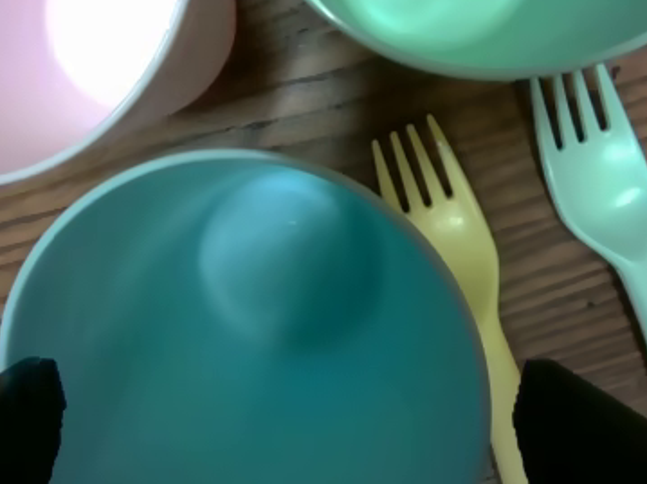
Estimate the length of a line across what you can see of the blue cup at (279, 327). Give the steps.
True size ≈ 7.1 cm
Endpoints: (2, 327), (474, 327)
Size in pixels = 474 - 2 = 472 px
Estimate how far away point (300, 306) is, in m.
0.163
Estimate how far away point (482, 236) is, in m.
0.160
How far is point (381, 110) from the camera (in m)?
0.164
